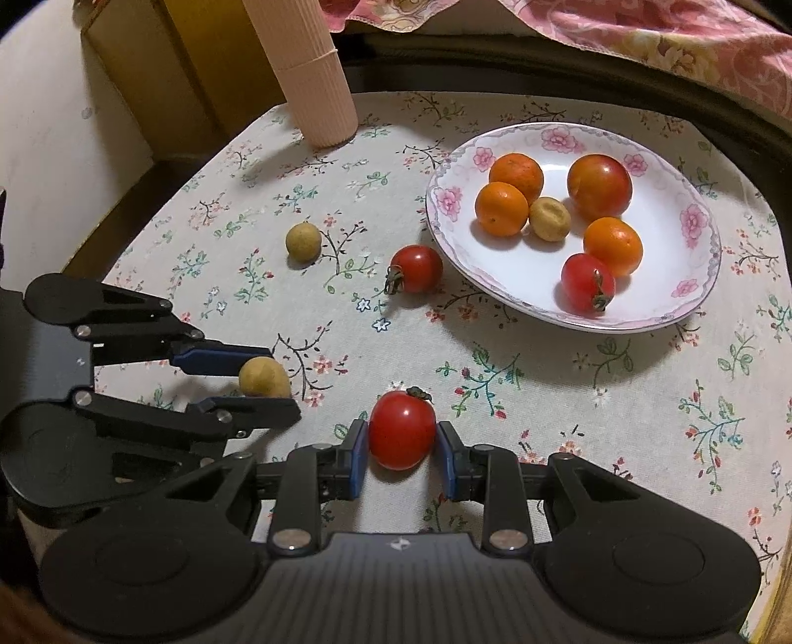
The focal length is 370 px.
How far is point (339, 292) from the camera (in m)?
0.225
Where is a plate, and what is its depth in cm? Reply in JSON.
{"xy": [702, 258], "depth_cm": 15.0}
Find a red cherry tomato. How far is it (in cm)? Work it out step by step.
Position in the image: (403, 429)
Opposite edges: (402, 390), (402, 470)
Size in pixels = 470 - 390 = 80 px
Physical size ≈ 3.2 cm
Depth = focal length · physical size / size in pixels = 370 · 3.2 / 80 = 14.8 cm
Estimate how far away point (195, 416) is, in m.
0.127
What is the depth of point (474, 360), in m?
0.185
